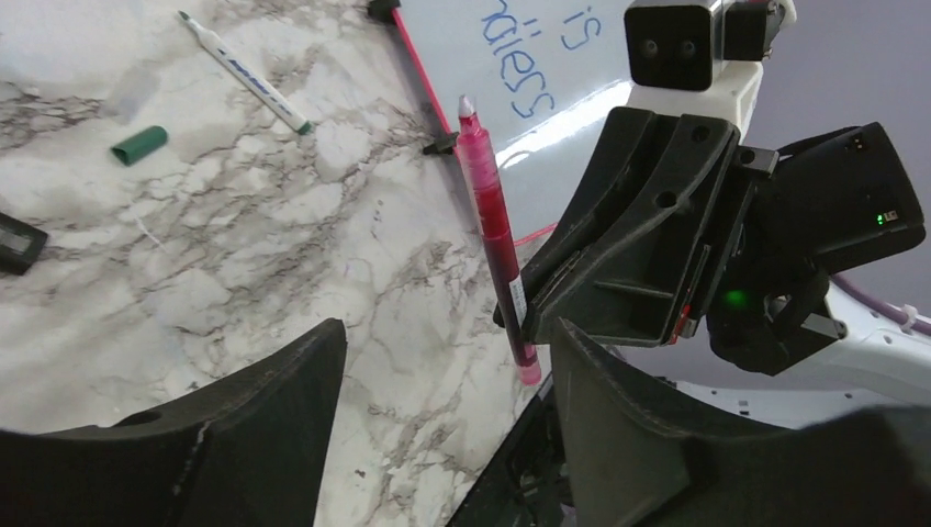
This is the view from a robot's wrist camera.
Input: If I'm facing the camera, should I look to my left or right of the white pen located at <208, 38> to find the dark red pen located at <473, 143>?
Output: Left
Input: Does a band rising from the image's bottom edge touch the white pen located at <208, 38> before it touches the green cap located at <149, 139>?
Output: No
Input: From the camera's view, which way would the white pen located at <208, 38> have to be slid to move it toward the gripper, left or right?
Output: Right
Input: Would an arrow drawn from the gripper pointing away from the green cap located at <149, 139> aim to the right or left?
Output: Right
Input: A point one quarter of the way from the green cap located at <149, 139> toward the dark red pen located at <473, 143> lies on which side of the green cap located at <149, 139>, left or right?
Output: Right
